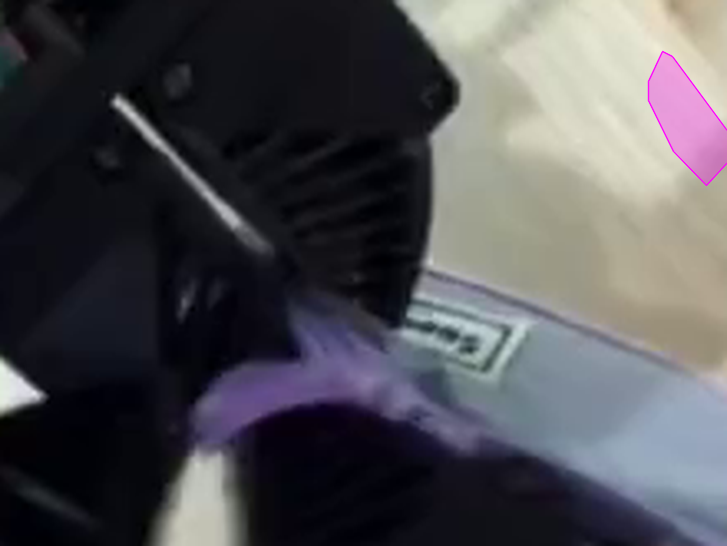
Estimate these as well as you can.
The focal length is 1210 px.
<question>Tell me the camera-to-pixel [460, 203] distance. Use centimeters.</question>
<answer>32</answer>
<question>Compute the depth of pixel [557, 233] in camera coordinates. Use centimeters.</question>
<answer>32</answer>
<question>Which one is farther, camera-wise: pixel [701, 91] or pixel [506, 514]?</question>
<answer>pixel [701, 91]</answer>
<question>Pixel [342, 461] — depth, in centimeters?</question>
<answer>16</answer>
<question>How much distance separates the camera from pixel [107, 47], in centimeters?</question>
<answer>16</answer>
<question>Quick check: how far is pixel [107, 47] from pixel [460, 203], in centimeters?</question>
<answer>17</answer>
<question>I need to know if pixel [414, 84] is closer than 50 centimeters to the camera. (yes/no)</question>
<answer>Yes.</answer>
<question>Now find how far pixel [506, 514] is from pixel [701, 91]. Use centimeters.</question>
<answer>19</answer>
